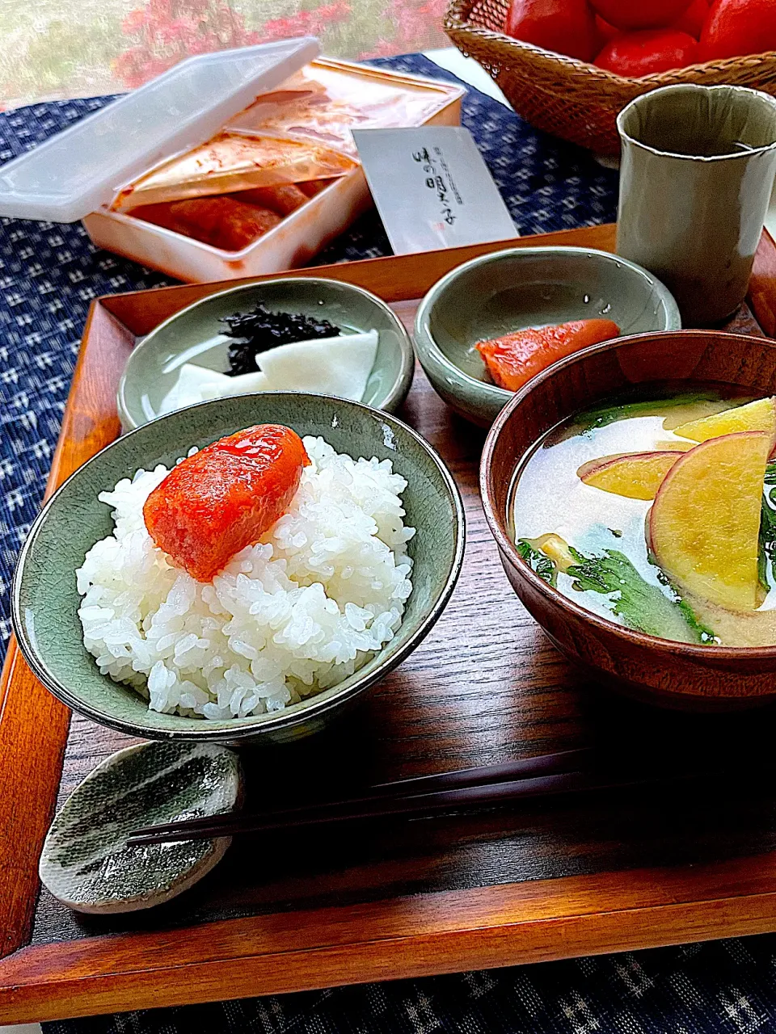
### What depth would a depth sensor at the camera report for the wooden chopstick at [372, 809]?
370 mm

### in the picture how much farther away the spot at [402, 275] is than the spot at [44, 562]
170 mm

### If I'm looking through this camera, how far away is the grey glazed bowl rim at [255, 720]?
354 mm

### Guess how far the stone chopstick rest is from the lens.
386 mm

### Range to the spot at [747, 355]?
405 mm

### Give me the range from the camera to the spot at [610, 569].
377 mm

